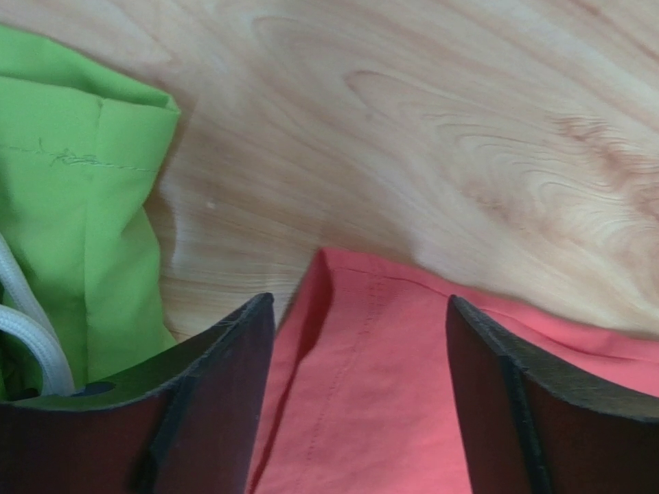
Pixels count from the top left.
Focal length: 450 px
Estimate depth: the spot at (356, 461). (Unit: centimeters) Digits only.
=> 19.3
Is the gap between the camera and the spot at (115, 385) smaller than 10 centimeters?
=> yes
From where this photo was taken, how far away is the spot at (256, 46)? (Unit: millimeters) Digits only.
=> 136
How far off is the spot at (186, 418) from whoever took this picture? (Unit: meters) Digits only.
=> 0.077
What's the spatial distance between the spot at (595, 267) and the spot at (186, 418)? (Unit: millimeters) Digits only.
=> 179
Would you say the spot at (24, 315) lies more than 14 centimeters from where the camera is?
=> no
